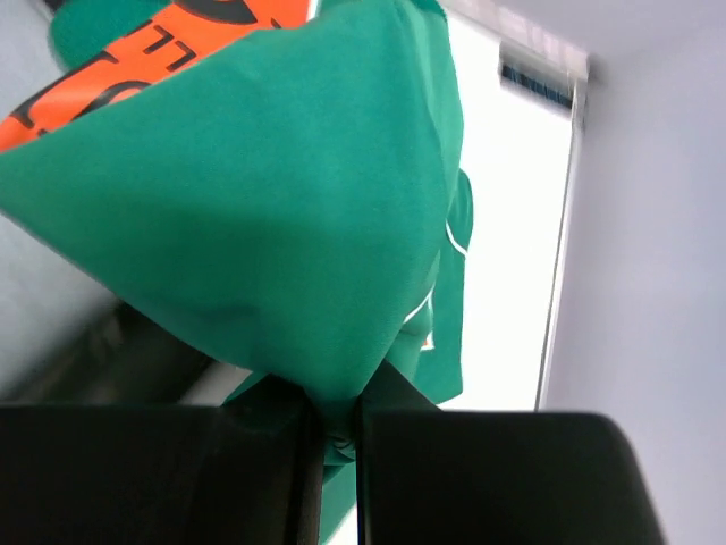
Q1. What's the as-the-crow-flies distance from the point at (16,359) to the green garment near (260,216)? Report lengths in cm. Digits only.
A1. 19.4

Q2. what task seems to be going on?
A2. gripping and handling a green garment

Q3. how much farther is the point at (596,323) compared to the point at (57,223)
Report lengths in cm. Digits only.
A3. 40.2

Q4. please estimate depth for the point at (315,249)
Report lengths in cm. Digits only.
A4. 8.9

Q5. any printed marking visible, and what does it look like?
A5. orange band with dark lettering

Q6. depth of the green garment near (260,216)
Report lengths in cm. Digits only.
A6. 8.8

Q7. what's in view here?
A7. green fabric, black gripper fingers, white surface

